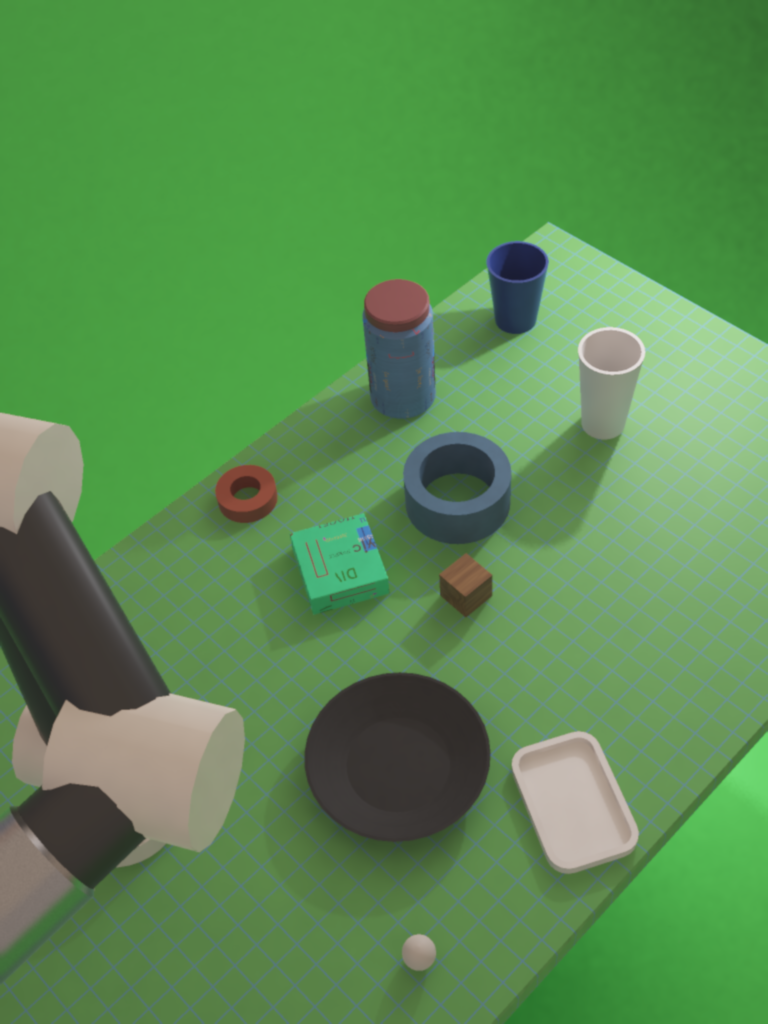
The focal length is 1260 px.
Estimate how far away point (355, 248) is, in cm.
254.2
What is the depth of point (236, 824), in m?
1.098
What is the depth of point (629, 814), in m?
1.070
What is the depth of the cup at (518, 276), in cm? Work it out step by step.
Physical span ≈ 10.3 cm
Endpoints: (518, 241), (518, 333)
Span in the image = 333 - 241 = 92 px
Depth = focal length · physical span / span in the image = 1260 · 10.3 / 92 = 141.1 cm
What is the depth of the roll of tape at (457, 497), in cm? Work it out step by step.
Physical span ≈ 11.7 cm
Endpoints: (457, 432), (457, 543)
Span in the image = 543 - 432 = 111 px
Depth = focal length · physical span / span in the image = 1260 · 11.7 / 111 = 132.8 cm
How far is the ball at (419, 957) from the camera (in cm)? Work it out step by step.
Physical span ≈ 2.6 cm
Endpoints: (419, 935), (419, 970)
Span in the image = 970 - 935 = 35 px
Depth = focal length · physical span / span in the image = 1260 · 2.6 / 35 = 93.6 cm
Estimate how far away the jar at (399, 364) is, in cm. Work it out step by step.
Physical span ≈ 15.3 cm
Endpoints: (395, 279), (402, 418)
Span in the image = √((402 - 395)² + (418 - 279)²) = 139 px
Depth = focal length · physical span / span in the image = 1260 · 15.3 / 139 = 138.7 cm
